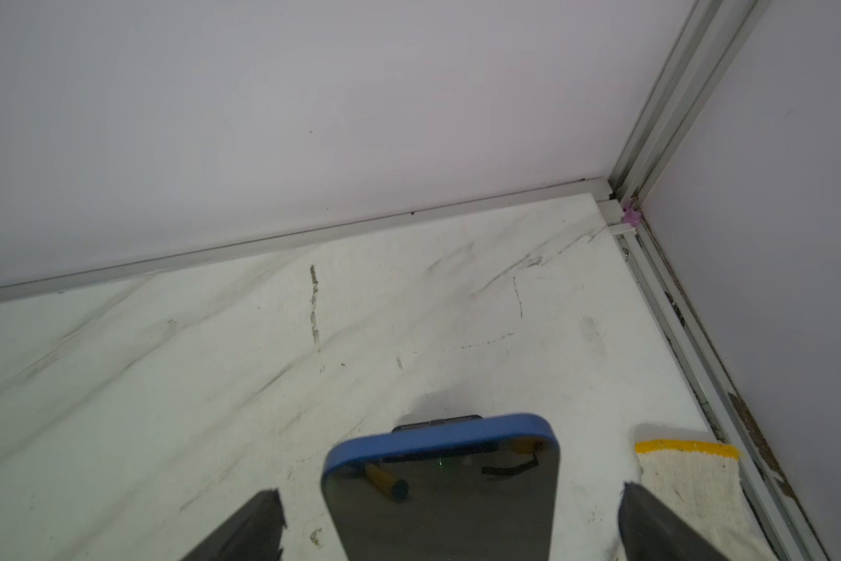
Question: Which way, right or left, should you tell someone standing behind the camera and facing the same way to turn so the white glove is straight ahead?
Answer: right

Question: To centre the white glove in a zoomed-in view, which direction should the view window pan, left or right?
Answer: right

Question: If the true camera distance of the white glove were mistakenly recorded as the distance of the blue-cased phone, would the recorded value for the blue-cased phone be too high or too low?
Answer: too high

